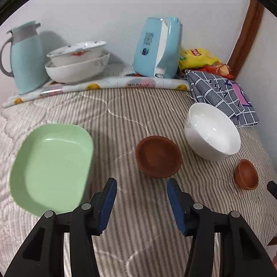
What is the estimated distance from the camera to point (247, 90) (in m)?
0.440

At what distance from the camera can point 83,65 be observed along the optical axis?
25.6cm

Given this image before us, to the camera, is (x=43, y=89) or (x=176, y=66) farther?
(x=176, y=66)

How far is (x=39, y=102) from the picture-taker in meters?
0.272

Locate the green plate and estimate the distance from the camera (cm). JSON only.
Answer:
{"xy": [51, 166], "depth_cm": 17.3}

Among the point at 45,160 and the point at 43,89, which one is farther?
the point at 43,89

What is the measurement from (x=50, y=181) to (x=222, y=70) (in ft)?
1.837

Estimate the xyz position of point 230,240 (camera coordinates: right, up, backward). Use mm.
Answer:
(49, -54, -40)

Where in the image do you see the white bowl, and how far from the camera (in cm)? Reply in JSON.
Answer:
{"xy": [212, 132], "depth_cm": 25.0}

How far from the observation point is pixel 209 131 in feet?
0.825

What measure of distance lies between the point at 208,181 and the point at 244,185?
81 millimetres

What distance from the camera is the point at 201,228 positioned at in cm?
5.2

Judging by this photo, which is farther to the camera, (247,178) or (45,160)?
(247,178)

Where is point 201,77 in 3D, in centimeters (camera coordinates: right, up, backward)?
(17.6, 17.8, -31.6)

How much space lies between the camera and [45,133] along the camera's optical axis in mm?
186

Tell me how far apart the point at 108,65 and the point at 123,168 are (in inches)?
15.46

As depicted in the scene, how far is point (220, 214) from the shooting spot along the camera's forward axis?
63mm

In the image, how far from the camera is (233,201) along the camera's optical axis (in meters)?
0.183

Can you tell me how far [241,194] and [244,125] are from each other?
0.822ft
